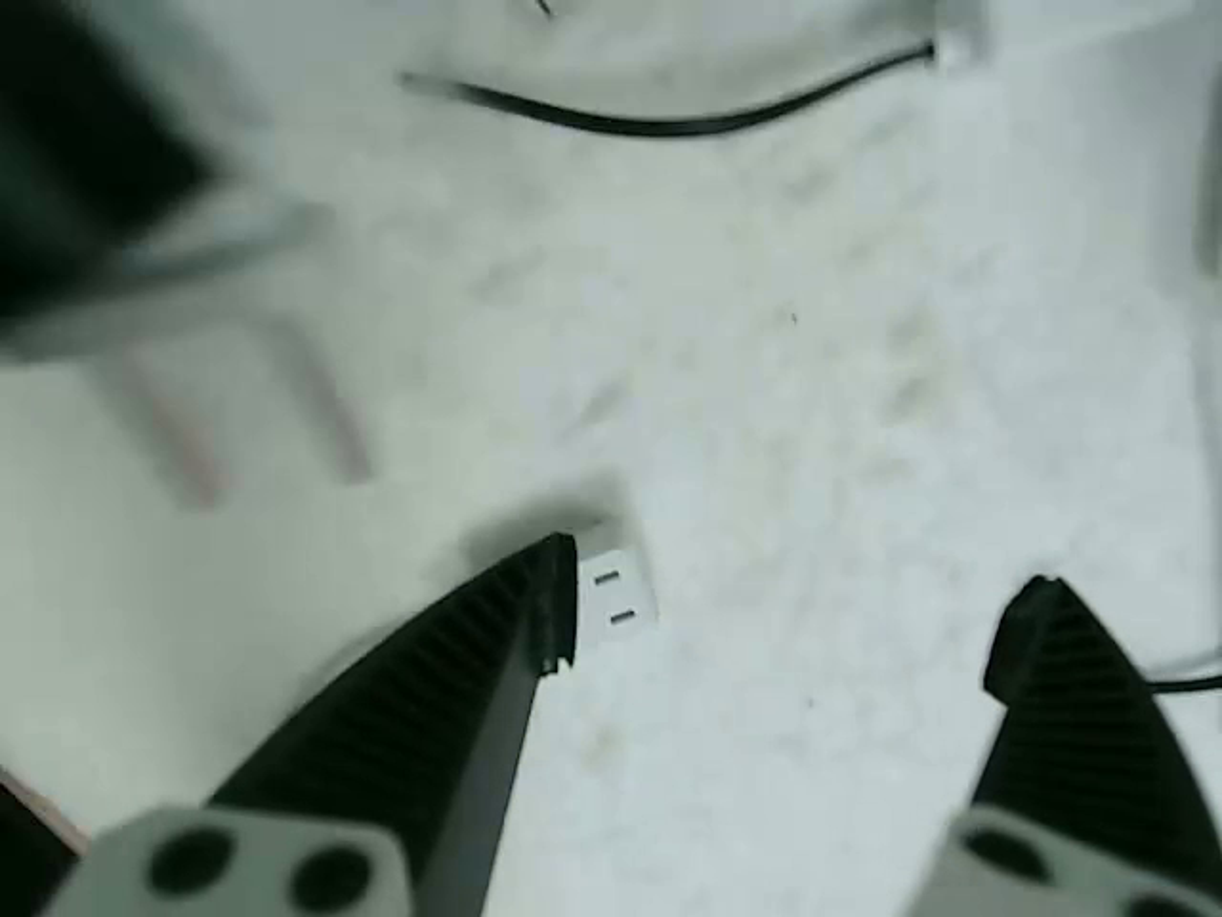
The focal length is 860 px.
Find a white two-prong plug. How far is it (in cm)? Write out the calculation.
Position in the image: (617, 606)
Endpoints: (615, 526), (617, 638)
Size in the image = sqrt((617 - 615)**2 + (638 - 526)**2) = 112 px
True size ~ 3.2 cm
Distance from the camera = focal length * true size / size in the image = 860 * 3.2 / 112 = 24.6 cm
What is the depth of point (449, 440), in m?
0.25
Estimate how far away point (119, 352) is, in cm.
23.8
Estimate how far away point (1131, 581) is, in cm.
27.4
